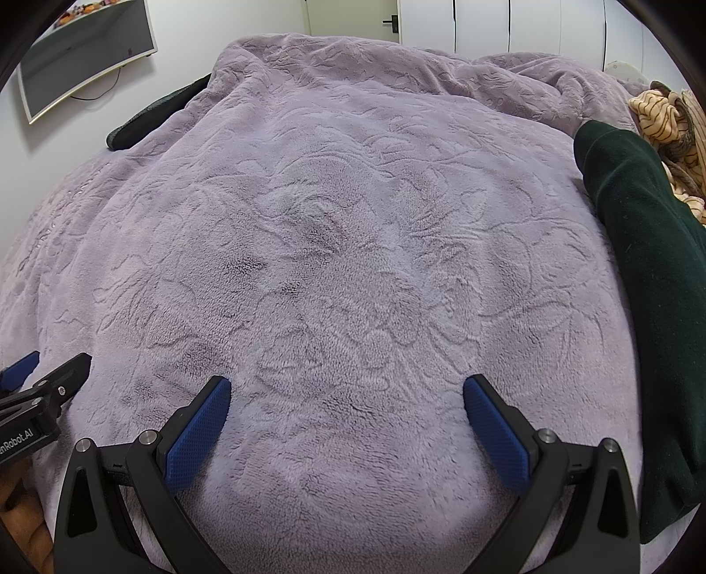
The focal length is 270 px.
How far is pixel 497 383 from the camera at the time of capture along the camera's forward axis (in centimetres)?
9.2

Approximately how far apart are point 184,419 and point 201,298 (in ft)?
0.188

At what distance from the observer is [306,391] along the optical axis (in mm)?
98

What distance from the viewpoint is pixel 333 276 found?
118mm

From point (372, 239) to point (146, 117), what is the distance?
0.446 m

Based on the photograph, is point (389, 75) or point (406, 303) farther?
point (389, 75)

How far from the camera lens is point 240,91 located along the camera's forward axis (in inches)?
8.55

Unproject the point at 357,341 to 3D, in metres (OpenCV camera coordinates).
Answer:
(0.005, 0.019, 0.104)

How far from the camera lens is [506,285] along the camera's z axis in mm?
108

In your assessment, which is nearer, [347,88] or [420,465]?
[420,465]

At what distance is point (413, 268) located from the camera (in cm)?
11.8

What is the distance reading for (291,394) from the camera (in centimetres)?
9.8

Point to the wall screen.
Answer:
(88,58)

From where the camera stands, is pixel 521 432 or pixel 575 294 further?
pixel 575 294

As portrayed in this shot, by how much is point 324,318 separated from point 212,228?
8.0 cm

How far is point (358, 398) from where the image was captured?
0.314 ft

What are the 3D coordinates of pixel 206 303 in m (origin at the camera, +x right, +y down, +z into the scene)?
(-0.062, 0.005, 0.111)

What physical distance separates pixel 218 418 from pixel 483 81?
1.448 feet
